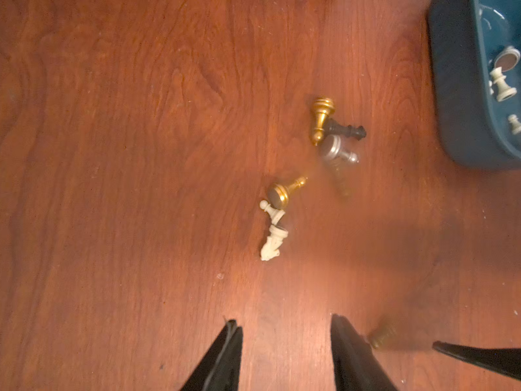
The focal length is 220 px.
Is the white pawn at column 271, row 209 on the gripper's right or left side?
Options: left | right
left
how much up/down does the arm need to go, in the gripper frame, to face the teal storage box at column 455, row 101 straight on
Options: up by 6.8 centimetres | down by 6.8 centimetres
up by 6.8 centimetres
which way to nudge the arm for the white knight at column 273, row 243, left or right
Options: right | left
left
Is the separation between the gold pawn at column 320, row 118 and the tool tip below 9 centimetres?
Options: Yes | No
No
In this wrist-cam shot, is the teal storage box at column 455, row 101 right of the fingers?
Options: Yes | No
Yes
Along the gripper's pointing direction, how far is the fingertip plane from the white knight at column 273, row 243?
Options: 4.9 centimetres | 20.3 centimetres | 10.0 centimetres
10.0 centimetres
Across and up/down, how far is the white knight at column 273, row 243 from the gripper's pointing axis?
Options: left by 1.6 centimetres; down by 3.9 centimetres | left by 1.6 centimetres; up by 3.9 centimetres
left by 1.6 centimetres; down by 3.9 centimetres
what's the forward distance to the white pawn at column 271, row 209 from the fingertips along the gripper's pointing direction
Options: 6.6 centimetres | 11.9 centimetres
11.9 centimetres
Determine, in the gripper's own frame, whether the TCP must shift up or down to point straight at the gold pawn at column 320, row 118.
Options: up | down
up
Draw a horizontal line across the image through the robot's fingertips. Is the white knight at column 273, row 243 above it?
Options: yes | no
yes
